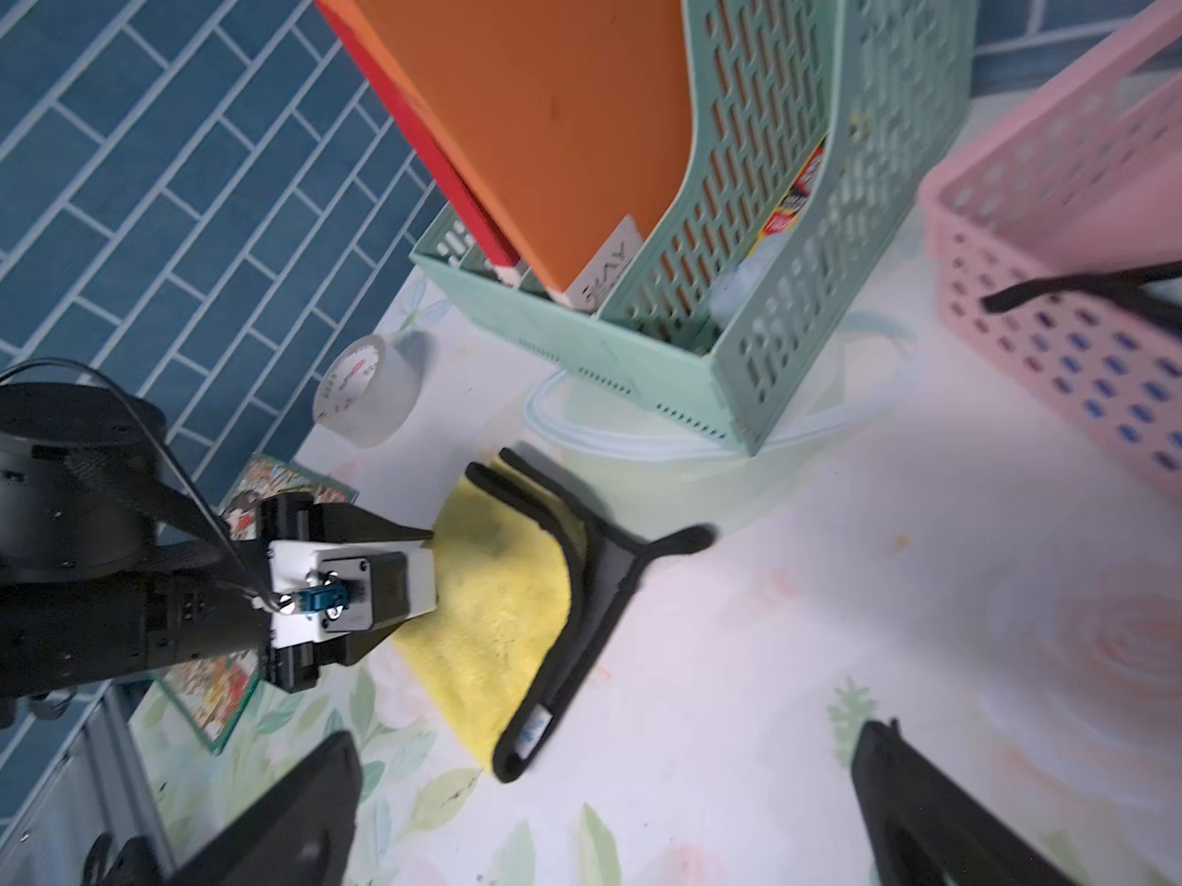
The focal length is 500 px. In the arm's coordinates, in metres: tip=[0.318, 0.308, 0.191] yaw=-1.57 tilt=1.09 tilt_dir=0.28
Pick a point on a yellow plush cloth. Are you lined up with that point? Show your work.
Yellow plush cloth: pixel (475, 650)
Where the gripper would land, going straight down: (779, 774)
Offset right in the image ≈ -0.178 m
Offset up in the image ≈ 0.065 m
Image right, in the arm's axes = (cos(yaw), sin(yaw)) = (cos(-1.57), sin(-1.57)) = (0.001, -1.000)
Image up, in the arm's axes = (-sin(yaw), cos(yaw)) = (1.000, 0.001)
Move = offset right · image right + offset up · image up = -0.178 · (0.001, -1.000) + 0.065 · (1.000, 0.001) = (0.065, 0.178) m
Target = tip + move = (0.318, 0.308) + (0.065, 0.178) = (0.383, 0.486) m
Length of the move = √(0.065² + 0.178²) = 0.189 m
Lined up (within 0.02 m)? 0.189 ≥ 0.02, so no
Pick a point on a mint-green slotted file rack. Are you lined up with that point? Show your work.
Mint-green slotted file rack: pixel (801, 69)
Where the gripper would land, going straight down: (779, 774)
Offset right in the image ≈ 0.094 m
Offset up in the image ≈ 0.356 m
Image right, in the arm's axes = (cos(yaw), sin(yaw)) = (cos(-1.57), sin(-1.57)) = (0.001, -1.000)
Image up, in the arm's axes = (-sin(yaw), cos(yaw)) = (1.000, 0.001)
Move = offset right · image right + offset up · image up = 0.094 · (0.001, -1.000) + 0.356 · (1.000, 0.001) = (0.356, -0.094) m
Target = tip + move = (0.318, 0.308) + (0.356, -0.094) = (0.674, 0.214) m
Length of the move = √(0.356² + (-0.094)²) = 0.368 m
Lined up (within 0.02 m)? 0.368 ≥ 0.02, so no
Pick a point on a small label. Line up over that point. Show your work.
Small label: pixel (588, 291)
Where the gripper would land, going straight down: (779, 774)
Offset right in the image ≈ -0.051 m
Offset up in the image ≈ 0.231 m
Image right, in the arm's axes = (cos(yaw), sin(yaw)) = (cos(-1.57), sin(-1.57)) = (0.001, -1.000)
Image up, in the arm's axes = (-sin(yaw), cos(yaw)) = (1.000, 0.001)
Move = offset right · image right + offset up · image up = -0.051 · (0.001, -1.000) + 0.231 · (1.000, 0.001) = (0.231, 0.051) m
Target = tip + move = (0.318, 0.308) + (0.231, 0.051) = (0.549, 0.359) m
Length of the move = √(0.231² + 0.051²) = 0.237 m
Lined up before the move (within 0.02 m)? 0.237 ≥ 0.02, so no
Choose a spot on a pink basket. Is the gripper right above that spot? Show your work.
Pink basket: pixel (1092, 183)
Where the gripper would land, going straight down: (779, 774)
Offset right in the image ≈ 0.200 m
Offset up in the image ≈ 0.235 m
Image right, in the arm's axes = (cos(yaw), sin(yaw)) = (cos(-1.57), sin(-1.57)) = (0.001, -1.000)
Image up, in the arm's axes = (-sin(yaw), cos(yaw)) = (1.000, 0.001)
Move = offset right · image right + offset up · image up = 0.200 · (0.001, -1.000) + 0.235 · (1.000, 0.001) = (0.235, -0.200) m
Target = tip + move = (0.318, 0.308) + (0.235, -0.200) = (0.553, 0.108) m
Length of the move = √(0.235² + (-0.200)²) = 0.309 m
Lined up (within 0.02 m)? 0.309 ≥ 0.02, so no
